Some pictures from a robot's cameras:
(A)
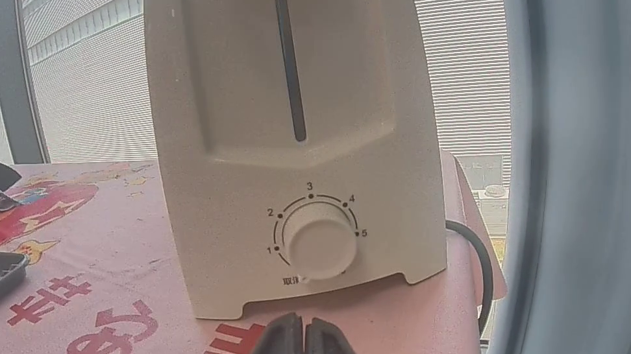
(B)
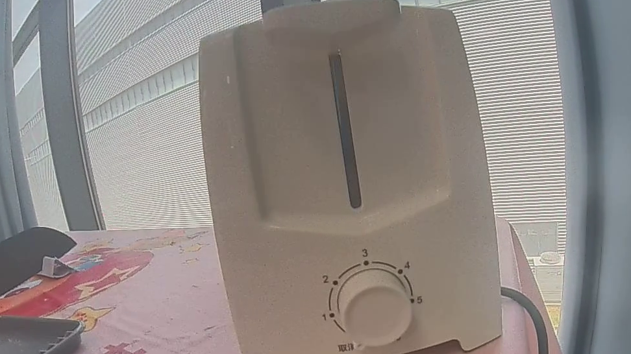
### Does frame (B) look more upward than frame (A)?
Yes.

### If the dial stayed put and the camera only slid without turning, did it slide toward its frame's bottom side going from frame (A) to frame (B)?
No.

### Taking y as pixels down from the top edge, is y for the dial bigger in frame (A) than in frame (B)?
No.

